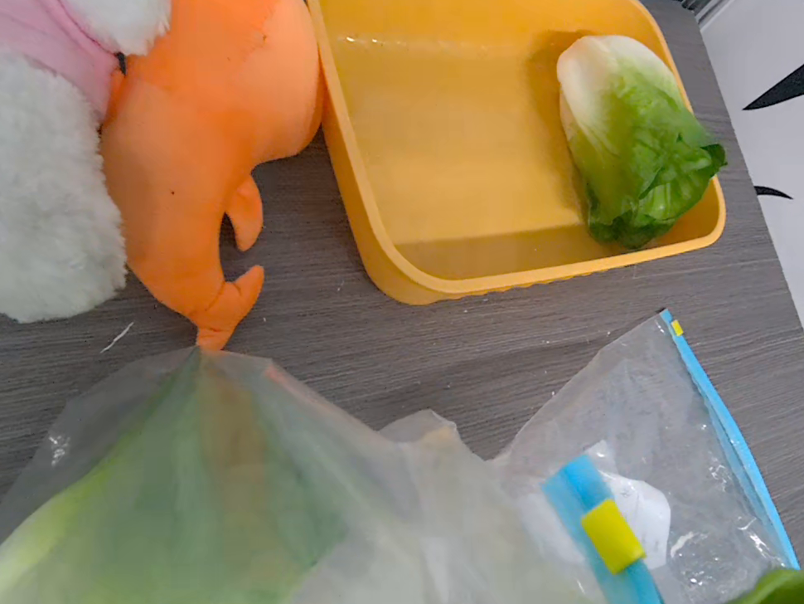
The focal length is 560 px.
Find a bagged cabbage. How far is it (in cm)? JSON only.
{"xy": [648, 161], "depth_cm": 43.0}
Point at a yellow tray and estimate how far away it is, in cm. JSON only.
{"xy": [444, 33], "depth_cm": 48.0}
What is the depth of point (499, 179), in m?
0.481
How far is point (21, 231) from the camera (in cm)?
21.3
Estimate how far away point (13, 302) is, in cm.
22.2
